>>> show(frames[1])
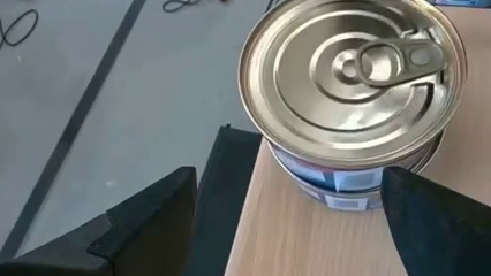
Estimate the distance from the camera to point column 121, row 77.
approx. 162.5 cm

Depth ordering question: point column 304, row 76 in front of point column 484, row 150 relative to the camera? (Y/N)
Y

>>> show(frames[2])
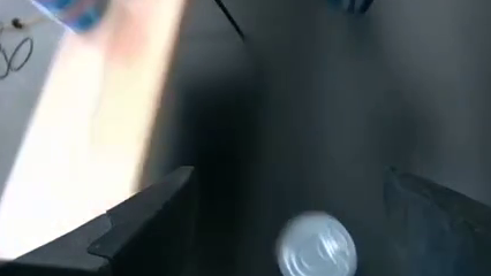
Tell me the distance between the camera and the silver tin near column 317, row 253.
approx. 42.0 cm

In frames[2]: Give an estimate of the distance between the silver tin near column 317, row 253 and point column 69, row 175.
approx. 30.1 cm

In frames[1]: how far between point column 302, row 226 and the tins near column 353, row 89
approx. 9.2 cm

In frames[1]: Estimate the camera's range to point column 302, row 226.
approx. 20.6 cm

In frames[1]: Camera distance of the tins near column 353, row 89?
approx. 14.5 cm

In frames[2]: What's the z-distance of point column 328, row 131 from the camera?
approx. 49.9 cm

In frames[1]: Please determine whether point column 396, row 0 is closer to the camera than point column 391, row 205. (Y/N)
N

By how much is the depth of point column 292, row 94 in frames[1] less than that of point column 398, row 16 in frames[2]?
36.7 cm

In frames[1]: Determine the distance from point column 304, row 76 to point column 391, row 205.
approx. 6.9 cm

